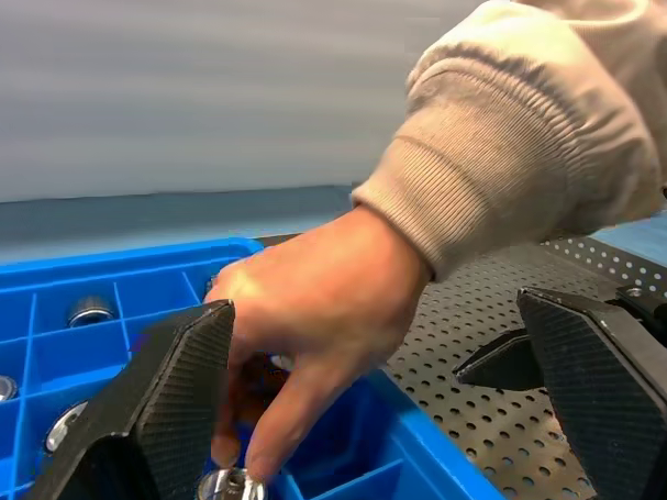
> Which one is deeper in the image, the spot at x=149, y=477 or the spot at x=559, y=160?
The spot at x=559, y=160.
> Work out whether the spot at x=134, y=457 or the spot at x=229, y=434 is the more distant one.
The spot at x=229, y=434.
> farther from camera: the spot at x=349, y=362 than the spot at x=513, y=277? Reply YES or NO.
NO.
> How far from the camera would you say the spot at x=338, y=460 is (centimeters)?
~23.6 centimeters.
> How far would I have to move to get from the spot at x=229, y=434 to the spot at x=559, y=160 in a straight line (centimeters)?
~17.7 centimeters.
> Taking depth into account, what's the distance between the spot at x=134, y=457 and the spot at x=349, y=362 (centimeters)?
~11.4 centimeters.
